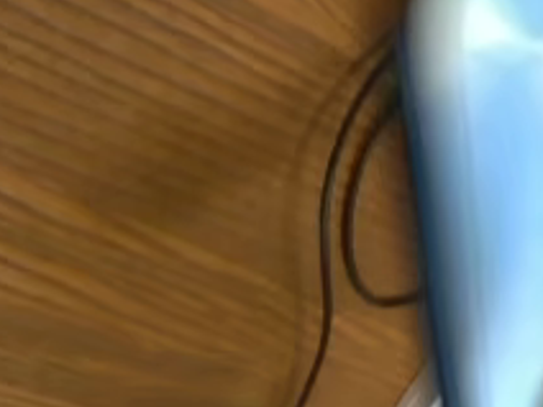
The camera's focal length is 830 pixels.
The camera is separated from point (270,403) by 49.0 centimeters.
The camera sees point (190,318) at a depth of 41.7 centimeters.
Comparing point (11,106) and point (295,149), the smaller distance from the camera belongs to point (11,106).
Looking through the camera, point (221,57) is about 35.7 centimeters away.
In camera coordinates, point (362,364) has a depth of 52.9 centimeters.
